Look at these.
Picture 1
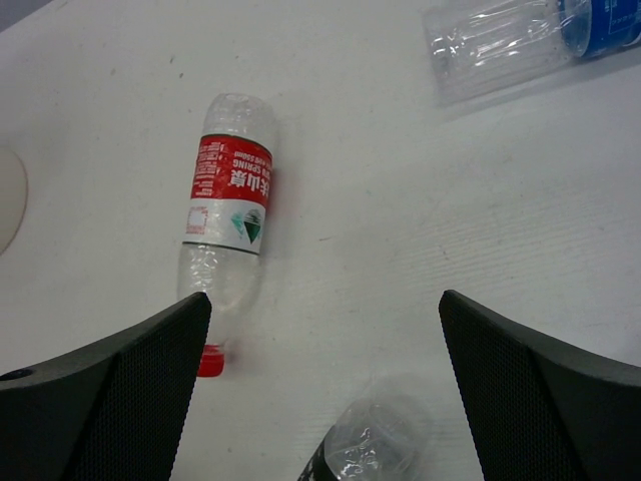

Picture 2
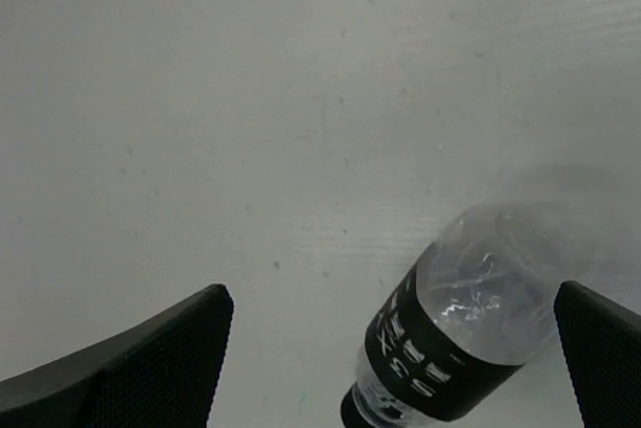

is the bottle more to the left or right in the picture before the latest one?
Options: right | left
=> left
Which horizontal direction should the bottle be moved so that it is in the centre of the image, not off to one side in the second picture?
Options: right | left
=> left
